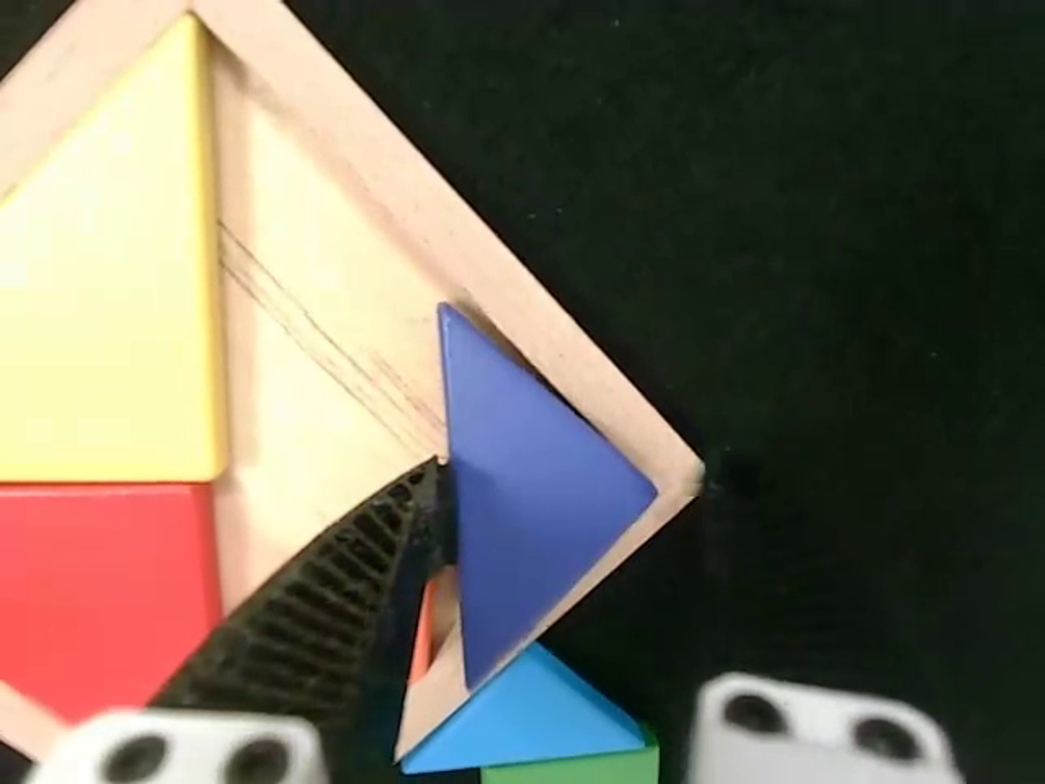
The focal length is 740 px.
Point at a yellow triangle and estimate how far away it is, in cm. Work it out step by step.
Position in the image: (110, 325)
Opposite edges: (113, 87), (113, 481)
Size in pixels = 481 - 87 = 394 px
Physical size: about 6.1 cm
Distance from the camera = focal length * physical size / size in pixels = 740 * 6.1 / 394 = 11.5 cm
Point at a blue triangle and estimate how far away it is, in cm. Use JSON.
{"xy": [549, 494], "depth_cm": 12.5}
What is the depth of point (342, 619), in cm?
9.2
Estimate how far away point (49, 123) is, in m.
0.108
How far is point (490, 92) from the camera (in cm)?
12.0
